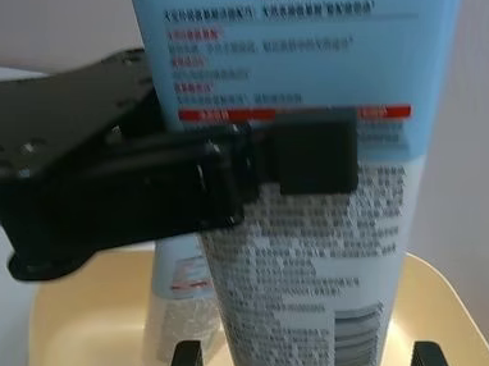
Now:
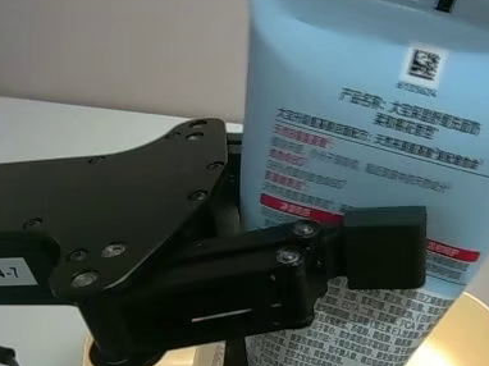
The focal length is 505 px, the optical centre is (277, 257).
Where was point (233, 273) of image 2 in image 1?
[156, 172]
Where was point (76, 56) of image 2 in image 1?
[22, 17]
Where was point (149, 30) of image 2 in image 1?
out of view
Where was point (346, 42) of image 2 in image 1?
out of view
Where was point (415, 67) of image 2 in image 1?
out of view
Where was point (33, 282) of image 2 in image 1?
out of view
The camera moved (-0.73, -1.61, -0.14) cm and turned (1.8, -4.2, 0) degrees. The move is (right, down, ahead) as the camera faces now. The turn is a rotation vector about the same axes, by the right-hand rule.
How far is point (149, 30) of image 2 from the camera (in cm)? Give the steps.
In image 1: out of view, so can't triangulate
Estimated depth ≈ 59.4 cm
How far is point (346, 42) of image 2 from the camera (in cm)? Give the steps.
In image 1: out of view, so can't triangulate
Estimated depth ≈ 9.5 cm
